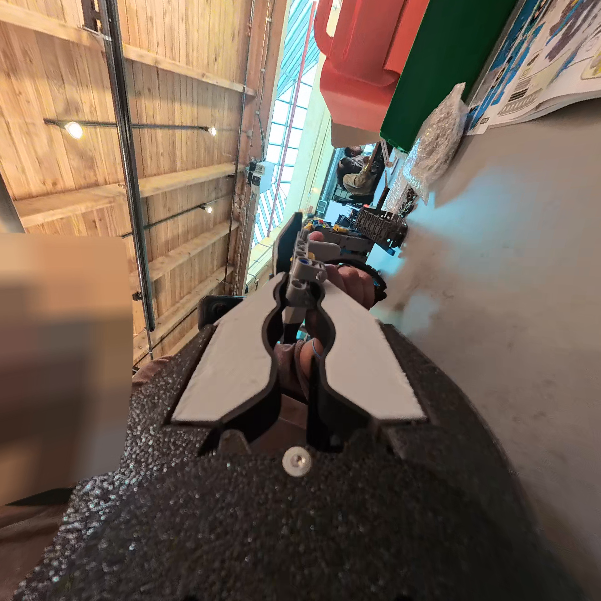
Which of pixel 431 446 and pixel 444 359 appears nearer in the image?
pixel 431 446

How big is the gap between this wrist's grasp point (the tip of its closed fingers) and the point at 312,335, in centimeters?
9.3

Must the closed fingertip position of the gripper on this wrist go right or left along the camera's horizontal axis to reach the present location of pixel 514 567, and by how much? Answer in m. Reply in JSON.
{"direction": "right", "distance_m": 0.034}

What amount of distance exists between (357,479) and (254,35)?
6.025m

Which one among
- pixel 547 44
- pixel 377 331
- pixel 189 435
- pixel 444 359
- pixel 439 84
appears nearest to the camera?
pixel 189 435

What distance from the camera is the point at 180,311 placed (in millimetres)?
4885

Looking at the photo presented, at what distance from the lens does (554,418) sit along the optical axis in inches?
3.61

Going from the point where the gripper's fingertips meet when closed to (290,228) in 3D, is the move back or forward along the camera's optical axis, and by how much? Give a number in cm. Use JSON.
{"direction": "forward", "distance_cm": 2.3}

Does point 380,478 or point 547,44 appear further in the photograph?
point 547,44

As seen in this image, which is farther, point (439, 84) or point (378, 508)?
point (439, 84)

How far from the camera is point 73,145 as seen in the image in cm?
243.3

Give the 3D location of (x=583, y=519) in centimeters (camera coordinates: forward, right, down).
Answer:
(7.4, 8.2, 6.4)

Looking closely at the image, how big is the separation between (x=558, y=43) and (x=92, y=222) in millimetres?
3802

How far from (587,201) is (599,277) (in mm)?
42

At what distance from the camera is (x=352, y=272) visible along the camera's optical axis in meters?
0.261

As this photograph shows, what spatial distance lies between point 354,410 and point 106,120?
3786mm

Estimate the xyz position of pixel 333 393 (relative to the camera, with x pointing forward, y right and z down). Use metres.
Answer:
(0.069, 0.009, 0.026)

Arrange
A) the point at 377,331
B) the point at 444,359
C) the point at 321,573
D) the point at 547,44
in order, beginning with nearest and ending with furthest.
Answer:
the point at 321,573 < the point at 377,331 < the point at 444,359 < the point at 547,44

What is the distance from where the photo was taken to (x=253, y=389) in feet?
0.232

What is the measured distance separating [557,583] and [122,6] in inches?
158.74

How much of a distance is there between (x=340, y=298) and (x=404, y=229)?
36.4 cm

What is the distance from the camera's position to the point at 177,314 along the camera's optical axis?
4812 mm

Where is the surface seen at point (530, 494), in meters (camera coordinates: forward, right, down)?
(0.090, 0.082, 0.069)

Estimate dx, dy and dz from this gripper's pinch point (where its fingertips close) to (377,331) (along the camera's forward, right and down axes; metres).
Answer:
(-0.061, 0.029, 0.026)

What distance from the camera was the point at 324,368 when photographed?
7.7 centimetres

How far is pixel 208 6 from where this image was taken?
3243mm

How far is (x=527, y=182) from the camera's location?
0.523 feet
